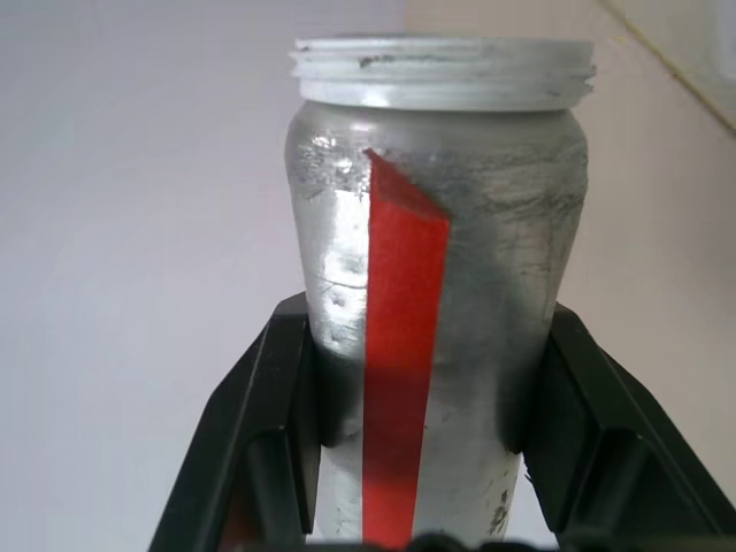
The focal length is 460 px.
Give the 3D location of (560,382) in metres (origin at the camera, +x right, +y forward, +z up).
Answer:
(0.029, 0.069, -0.016)

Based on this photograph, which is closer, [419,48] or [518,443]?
[419,48]

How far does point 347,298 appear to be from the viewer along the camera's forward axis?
0.064 m

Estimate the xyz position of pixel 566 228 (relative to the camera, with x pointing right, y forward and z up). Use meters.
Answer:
(0.028, 0.063, 0.007)

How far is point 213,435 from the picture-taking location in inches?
2.40

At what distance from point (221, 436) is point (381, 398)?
0.023 metres

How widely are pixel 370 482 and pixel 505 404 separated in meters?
0.027

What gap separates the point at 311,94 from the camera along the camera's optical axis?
63 mm

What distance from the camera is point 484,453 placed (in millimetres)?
76

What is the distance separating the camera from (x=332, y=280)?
65mm

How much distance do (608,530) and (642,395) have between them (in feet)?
0.066

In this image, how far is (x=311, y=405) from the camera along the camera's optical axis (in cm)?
7.4

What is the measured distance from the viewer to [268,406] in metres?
0.062

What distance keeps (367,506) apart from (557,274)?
0.174 ft

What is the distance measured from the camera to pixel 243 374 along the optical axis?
6.9 cm

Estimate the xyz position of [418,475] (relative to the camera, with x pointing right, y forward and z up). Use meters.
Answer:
(0.008, 0.076, -0.033)

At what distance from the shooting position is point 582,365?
6.9 cm

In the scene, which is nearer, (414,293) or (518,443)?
(414,293)

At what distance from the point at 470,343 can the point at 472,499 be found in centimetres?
3.7

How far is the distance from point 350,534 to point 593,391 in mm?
56

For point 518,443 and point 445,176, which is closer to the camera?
point 445,176
